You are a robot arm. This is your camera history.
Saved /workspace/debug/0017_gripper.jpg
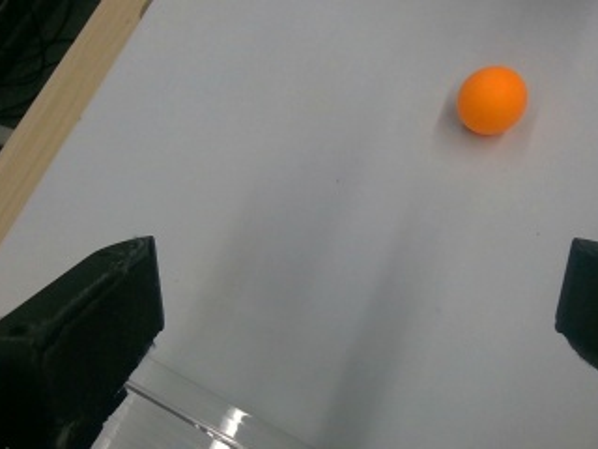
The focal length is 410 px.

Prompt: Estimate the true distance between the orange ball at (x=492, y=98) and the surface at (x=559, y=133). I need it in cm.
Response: 5.8 cm.

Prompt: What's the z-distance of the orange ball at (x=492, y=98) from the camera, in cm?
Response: 22.7 cm.

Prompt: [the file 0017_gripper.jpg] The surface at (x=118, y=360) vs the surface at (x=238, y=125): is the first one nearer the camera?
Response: Yes.

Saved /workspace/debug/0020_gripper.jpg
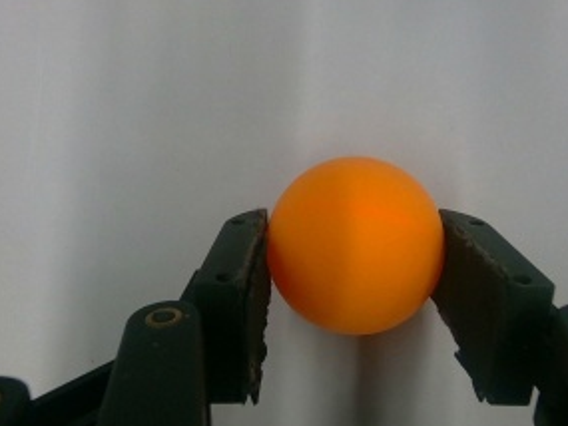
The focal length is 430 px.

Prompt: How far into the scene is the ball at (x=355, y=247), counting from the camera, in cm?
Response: 7.4 cm.

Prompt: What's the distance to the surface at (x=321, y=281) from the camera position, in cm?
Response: 7.6 cm.

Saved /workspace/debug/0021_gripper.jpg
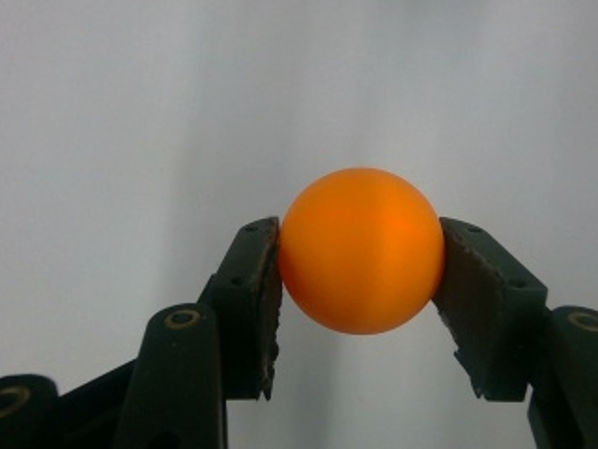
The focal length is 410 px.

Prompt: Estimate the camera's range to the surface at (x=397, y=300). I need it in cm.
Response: 7.7 cm.

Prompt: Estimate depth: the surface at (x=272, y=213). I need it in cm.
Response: 23.1 cm.

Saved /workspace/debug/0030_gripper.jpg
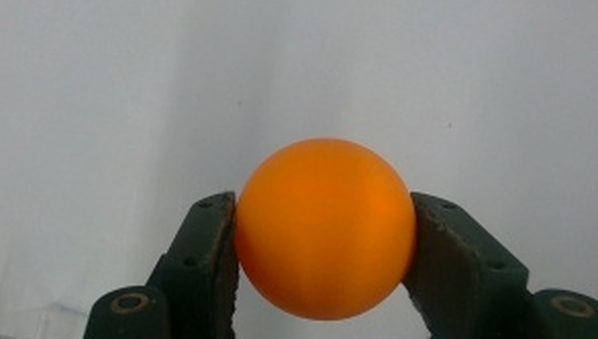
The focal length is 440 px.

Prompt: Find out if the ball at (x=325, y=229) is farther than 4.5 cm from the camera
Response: Yes.

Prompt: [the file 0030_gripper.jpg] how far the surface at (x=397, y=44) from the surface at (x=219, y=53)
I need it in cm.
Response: 11.2 cm.

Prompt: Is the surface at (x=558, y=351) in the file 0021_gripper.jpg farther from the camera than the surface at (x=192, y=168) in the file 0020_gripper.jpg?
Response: No.

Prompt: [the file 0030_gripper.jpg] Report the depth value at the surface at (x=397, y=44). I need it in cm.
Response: 27.1 cm.

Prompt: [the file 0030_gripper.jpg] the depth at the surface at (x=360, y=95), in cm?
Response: 27.1 cm.

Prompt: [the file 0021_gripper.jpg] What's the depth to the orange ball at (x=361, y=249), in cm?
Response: 7.5 cm.

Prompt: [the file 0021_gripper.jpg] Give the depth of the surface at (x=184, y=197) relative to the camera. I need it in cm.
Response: 24.4 cm.

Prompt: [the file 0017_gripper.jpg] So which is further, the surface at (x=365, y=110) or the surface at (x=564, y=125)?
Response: The surface at (x=365, y=110).

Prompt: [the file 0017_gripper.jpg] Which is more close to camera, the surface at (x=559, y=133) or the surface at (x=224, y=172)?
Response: The surface at (x=559, y=133).

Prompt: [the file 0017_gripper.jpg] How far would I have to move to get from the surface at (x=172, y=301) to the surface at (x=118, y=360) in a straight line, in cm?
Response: 21.5 cm.

